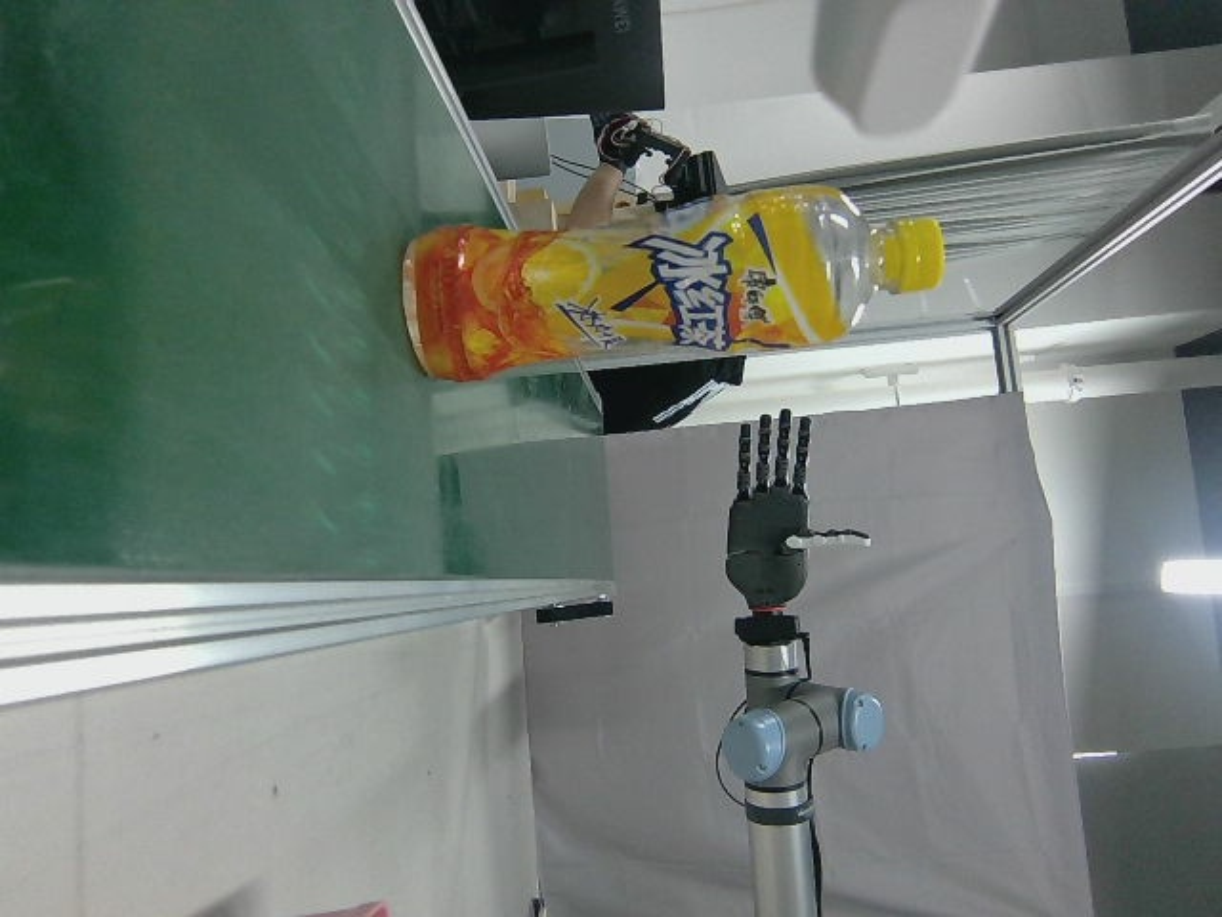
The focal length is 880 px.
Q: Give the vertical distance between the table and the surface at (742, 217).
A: 13.5 cm
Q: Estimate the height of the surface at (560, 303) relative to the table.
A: 6.4 cm
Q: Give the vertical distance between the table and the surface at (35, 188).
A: 0.0 cm
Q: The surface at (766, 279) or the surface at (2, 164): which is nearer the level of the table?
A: the surface at (2, 164)
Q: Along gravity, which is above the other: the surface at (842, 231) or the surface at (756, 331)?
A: the surface at (842, 231)
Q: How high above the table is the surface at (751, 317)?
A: 13.6 cm
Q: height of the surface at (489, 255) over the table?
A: 3.7 cm
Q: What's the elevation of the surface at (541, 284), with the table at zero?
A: 5.7 cm
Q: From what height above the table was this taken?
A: 10.2 cm
